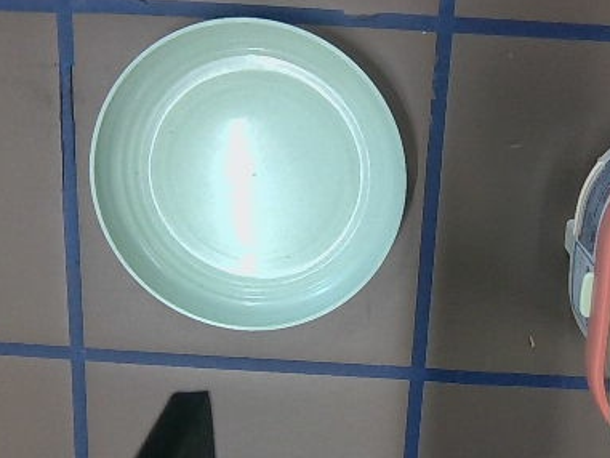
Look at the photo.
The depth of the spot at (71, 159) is 509mm.
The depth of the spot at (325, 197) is 492mm.
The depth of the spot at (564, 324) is 491mm.
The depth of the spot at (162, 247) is 508mm.
